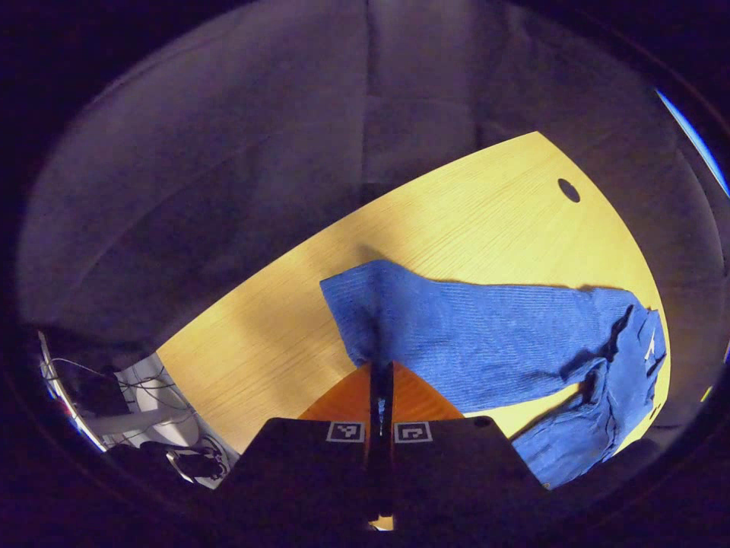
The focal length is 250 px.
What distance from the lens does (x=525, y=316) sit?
0.697ft

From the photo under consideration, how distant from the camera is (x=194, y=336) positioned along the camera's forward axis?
0.629 ft

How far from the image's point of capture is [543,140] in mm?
345

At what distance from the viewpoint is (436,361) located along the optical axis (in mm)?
189

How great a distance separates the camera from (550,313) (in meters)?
0.21

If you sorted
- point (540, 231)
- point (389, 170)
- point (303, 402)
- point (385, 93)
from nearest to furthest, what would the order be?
1. point (303, 402)
2. point (540, 231)
3. point (385, 93)
4. point (389, 170)

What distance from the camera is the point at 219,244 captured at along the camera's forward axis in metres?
0.55

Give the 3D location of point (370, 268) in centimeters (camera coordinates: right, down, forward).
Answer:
(0.5, -0.6, 20.9)

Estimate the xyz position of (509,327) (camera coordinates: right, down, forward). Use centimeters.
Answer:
(14.4, 6.1, 20.8)

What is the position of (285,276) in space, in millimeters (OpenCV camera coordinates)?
(-74, 3, 219)

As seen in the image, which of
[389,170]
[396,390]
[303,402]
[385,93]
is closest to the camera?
[396,390]

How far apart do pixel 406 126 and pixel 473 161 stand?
1.210 ft

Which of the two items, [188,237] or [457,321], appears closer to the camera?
[457,321]

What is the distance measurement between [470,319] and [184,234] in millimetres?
583

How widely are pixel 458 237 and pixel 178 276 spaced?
66.9 centimetres

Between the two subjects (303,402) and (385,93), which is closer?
(303,402)

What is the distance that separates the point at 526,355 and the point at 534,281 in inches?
3.91

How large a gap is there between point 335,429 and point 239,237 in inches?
24.51

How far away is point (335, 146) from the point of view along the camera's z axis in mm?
521

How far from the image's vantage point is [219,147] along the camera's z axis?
33.2 cm

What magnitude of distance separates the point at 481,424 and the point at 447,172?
0.30m

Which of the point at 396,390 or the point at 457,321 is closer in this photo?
the point at 396,390

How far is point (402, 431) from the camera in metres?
0.07
